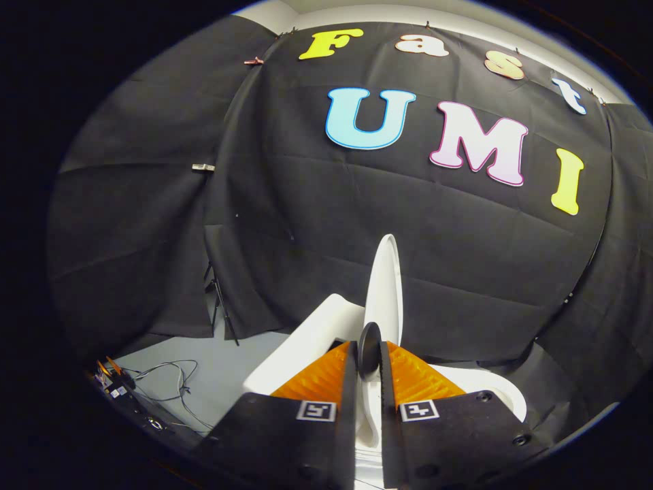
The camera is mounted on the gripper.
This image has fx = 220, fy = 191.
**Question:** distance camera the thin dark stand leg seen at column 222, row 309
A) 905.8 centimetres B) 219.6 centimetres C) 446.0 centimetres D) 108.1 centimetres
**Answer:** D

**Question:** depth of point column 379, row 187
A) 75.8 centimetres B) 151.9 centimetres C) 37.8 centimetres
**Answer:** A

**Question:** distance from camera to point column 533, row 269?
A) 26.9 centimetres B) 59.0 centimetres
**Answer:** B

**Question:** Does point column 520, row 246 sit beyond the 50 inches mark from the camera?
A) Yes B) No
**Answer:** B

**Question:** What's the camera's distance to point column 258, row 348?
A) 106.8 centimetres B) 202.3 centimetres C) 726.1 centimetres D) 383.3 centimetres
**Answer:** A

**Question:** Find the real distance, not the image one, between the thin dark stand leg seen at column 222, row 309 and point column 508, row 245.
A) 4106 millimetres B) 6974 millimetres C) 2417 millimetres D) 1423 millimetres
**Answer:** D

